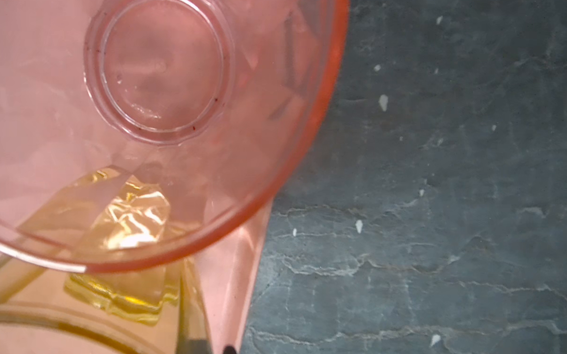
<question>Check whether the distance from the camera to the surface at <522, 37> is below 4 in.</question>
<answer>no</answer>
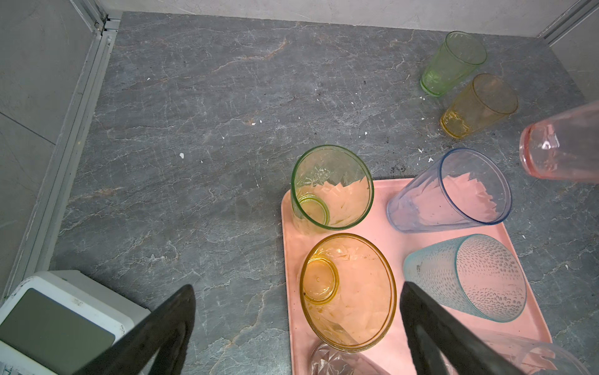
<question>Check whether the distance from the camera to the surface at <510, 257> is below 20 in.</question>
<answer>yes</answer>
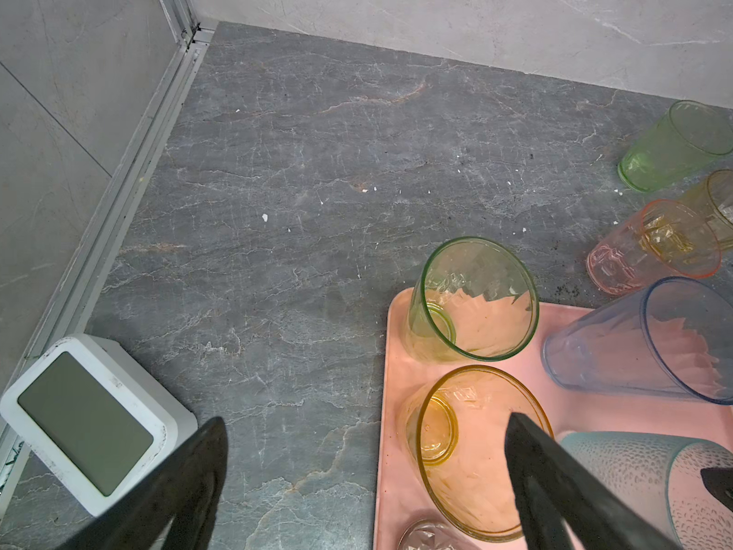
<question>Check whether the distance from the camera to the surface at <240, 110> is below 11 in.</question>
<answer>no</answer>
